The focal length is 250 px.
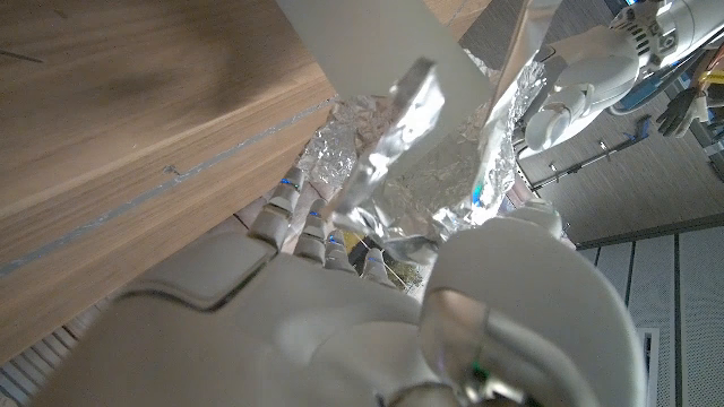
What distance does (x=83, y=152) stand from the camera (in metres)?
0.194

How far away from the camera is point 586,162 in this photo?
1951 mm

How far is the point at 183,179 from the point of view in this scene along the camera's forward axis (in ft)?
1.053

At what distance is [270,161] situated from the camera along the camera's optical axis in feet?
1.566

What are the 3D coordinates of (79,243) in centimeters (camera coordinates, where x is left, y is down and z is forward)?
(31.6, 3.2, 27.7)

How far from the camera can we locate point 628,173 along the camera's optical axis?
1.879 meters

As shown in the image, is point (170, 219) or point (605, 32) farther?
point (170, 219)

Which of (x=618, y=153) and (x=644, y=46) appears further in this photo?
(x=618, y=153)

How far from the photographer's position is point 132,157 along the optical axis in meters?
0.233

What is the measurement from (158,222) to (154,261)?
0.159m

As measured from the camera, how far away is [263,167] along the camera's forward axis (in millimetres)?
479

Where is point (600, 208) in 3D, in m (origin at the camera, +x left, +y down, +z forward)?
(-1.963, -0.029, 2.110)

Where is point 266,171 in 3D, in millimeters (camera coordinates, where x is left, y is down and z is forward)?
(201, -76, 505)

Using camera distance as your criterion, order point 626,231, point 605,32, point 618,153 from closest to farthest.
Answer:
point 605,32, point 618,153, point 626,231

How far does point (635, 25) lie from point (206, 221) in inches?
24.77

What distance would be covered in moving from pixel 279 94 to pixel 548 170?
2.444 meters

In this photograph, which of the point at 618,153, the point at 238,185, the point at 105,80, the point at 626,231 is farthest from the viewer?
the point at 626,231

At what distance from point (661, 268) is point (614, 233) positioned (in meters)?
0.450

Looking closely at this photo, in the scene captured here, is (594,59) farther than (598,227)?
No

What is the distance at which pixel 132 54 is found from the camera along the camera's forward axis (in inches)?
6.48

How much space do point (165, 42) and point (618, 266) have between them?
2.825 metres

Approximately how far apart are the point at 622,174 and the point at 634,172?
0.059 m

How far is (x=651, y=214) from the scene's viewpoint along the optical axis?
195.3 centimetres
